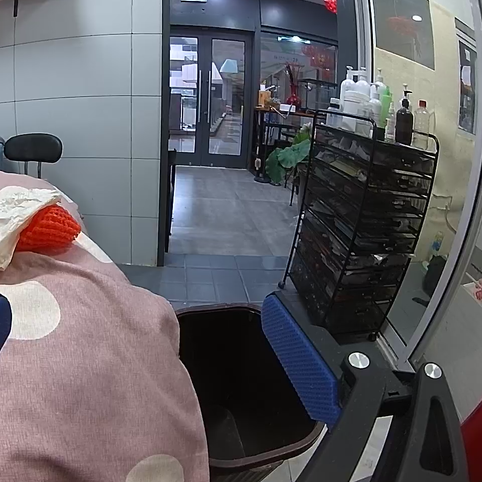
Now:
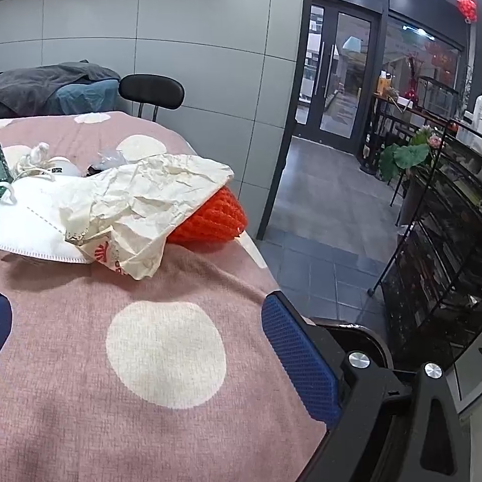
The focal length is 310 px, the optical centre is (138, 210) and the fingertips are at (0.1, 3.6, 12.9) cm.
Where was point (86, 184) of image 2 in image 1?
out of view
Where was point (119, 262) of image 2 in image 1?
out of view
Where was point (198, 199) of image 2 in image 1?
[27, 213]
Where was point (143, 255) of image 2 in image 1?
out of view
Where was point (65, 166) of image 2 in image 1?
out of view
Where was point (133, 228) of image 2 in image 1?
out of view
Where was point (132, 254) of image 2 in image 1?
out of view
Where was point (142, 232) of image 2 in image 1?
out of view
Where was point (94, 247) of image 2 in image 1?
out of view
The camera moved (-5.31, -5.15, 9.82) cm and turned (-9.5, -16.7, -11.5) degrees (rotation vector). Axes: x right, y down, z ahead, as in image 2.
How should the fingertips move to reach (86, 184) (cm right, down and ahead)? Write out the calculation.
Same point in image 1: out of view, so can't triangulate
Depth by eye: about 26.2 cm
Right of the camera = (x - centre x) * depth / focal length = (86 - 138) * 26.2 / 310 = -4.4 cm
Down from the camera = (y - centre y) * depth / focal length = (184 - 210) * 26.2 / 310 = -2.2 cm
Offset = (right, down, depth) - fingertips = (-4.4, -2.2, 26.2) - (0.1, 3.6, 12.9) = (-4.5, -5.8, 13.3) cm
Is that point where the fingertips would close? no
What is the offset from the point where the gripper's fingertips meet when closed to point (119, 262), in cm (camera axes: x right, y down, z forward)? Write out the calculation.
Same point in image 1: out of view, so can't triangulate
Depth by eye: about 19.0 cm
Right of the camera = (x - centre x) * depth / focal length = (119 - 138) * 19.0 / 310 = -1.2 cm
Down from the camera = (y - centre y) * depth / focal length = (262 - 210) * 19.0 / 310 = 3.2 cm
Offset = (right, down, depth) - fingertips = (-1.2, 3.2, 19.0) - (0.1, 3.6, 12.9) = (-1.3, -0.4, 6.1) cm
Is that point where the fingertips would close? no
